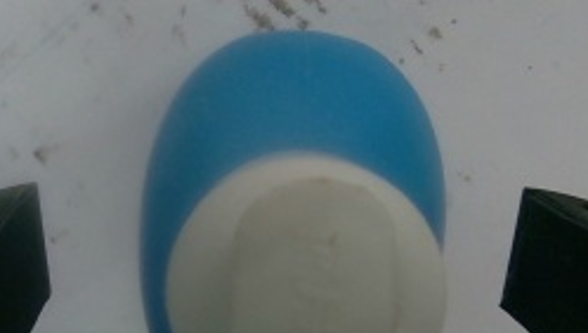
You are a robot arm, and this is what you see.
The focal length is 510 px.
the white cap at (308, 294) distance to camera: 52 millimetres.
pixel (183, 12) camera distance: 235 millimetres.
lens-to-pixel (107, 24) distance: 232 millimetres.
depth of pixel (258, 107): 78 millimetres.
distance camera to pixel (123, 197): 242 millimetres.
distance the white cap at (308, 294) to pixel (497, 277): 233 millimetres.
